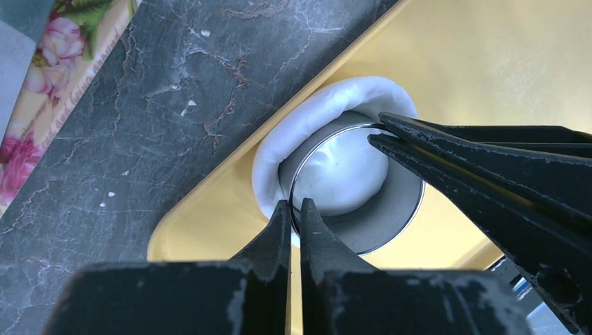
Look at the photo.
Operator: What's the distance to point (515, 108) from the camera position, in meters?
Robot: Approx. 0.199 m.
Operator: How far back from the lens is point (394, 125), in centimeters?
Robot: Approx. 12.0 cm.
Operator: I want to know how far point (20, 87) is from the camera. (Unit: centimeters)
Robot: Approx. 10.9 cm.
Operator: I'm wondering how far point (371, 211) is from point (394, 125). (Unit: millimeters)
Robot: Approx. 70 mm.
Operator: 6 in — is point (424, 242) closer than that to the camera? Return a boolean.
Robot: False
